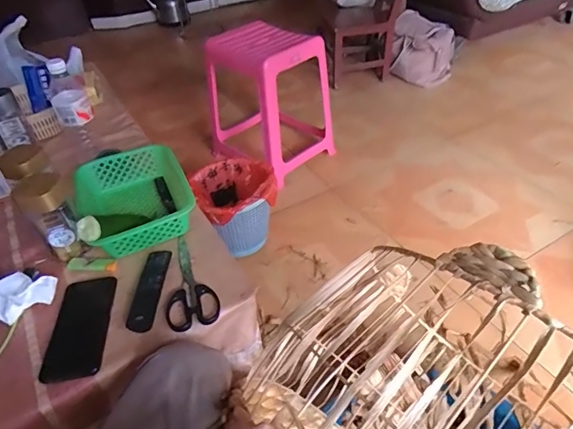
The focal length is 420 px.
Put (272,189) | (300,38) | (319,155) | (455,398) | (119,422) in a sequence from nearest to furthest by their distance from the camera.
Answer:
1. (119,422)
2. (455,398)
3. (272,189)
4. (300,38)
5. (319,155)

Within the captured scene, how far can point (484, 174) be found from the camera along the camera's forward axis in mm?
1450

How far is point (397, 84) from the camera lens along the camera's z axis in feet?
6.436

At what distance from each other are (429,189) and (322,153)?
40.6 centimetres

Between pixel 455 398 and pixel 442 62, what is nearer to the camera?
pixel 455 398

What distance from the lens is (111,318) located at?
1.973 ft

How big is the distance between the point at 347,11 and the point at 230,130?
100.3 centimetres

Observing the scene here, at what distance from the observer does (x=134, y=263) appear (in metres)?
0.685

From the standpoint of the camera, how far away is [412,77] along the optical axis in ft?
6.457

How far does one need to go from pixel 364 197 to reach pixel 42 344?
1064mm

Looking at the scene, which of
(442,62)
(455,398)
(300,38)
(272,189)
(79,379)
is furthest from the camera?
(442,62)

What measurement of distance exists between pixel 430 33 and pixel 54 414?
6.312 ft

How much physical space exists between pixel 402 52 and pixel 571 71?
2.694 ft

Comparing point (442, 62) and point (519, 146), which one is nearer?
point (519, 146)

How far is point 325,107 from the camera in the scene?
1.522 meters

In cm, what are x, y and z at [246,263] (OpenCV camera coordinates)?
(-11.9, 14.4, 124.5)

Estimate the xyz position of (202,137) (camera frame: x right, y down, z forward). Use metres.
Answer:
(-0.344, -0.316, 1.727)

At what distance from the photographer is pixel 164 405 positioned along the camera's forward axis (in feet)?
1.475

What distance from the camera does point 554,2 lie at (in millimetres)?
2260

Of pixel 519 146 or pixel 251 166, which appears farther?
pixel 519 146

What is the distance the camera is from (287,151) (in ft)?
5.423

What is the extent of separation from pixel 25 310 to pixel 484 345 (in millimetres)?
965

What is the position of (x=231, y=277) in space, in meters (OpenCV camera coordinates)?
(-0.086, 0.100, 0.665)
